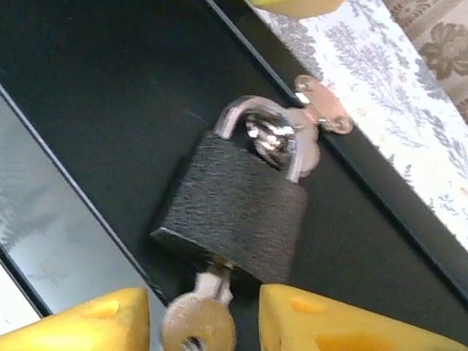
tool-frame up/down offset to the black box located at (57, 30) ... 4.6 cm up
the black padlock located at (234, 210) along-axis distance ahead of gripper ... 1.8 cm
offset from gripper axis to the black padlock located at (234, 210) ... 0.7 cm to the right; 1.2 cm up
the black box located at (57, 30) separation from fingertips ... 7.8 cm
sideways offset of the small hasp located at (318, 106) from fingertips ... 3.6 cm to the right
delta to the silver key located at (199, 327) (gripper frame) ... 0.1 cm to the left; 0.3 cm down; 0.2 cm back
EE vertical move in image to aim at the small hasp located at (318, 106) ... Up
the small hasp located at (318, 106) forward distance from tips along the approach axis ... 5.9 cm
